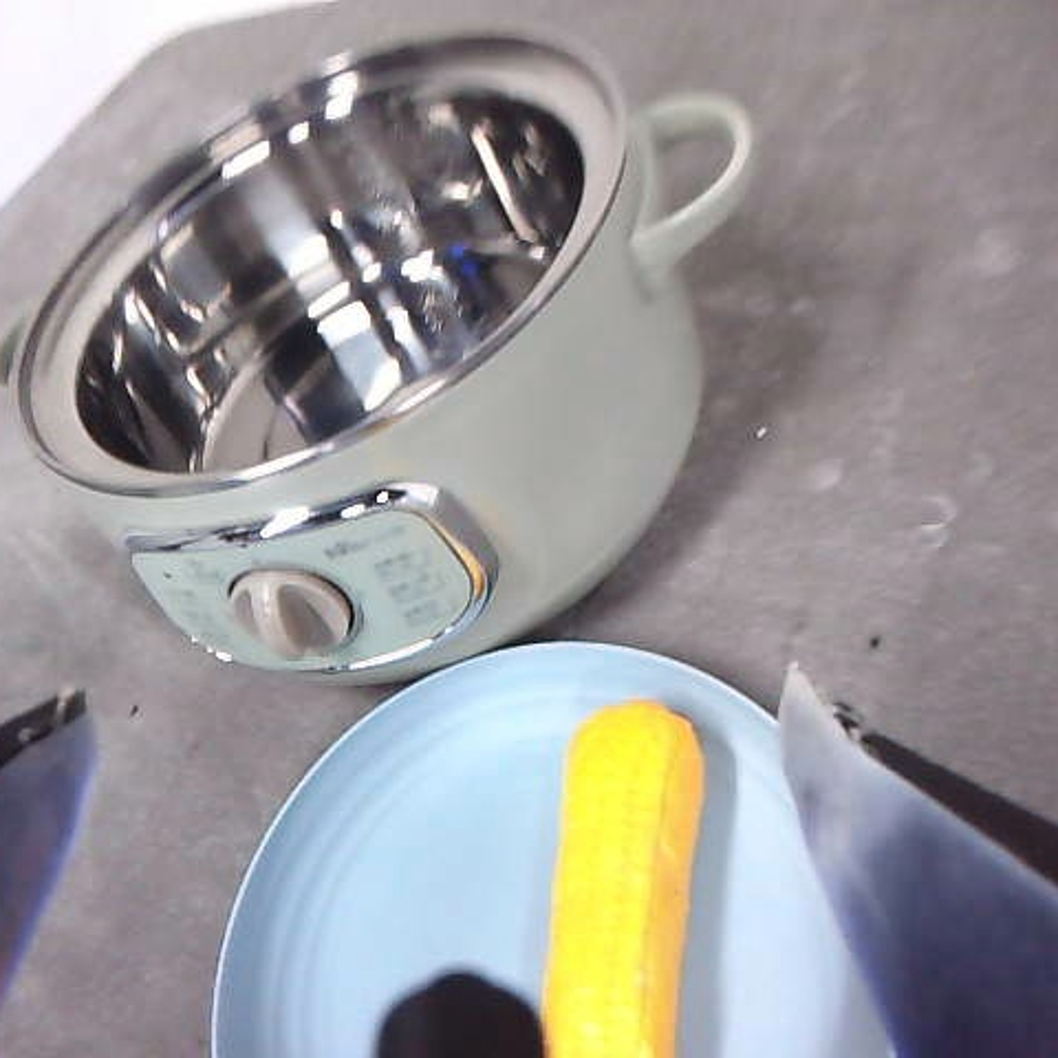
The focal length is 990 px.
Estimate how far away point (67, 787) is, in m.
0.119
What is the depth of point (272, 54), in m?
0.844
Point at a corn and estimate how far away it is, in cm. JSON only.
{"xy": [631, 814], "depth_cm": 28.0}
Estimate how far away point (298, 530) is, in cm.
29.6
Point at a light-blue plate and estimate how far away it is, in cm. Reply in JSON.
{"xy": [400, 871], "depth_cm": 33.6}
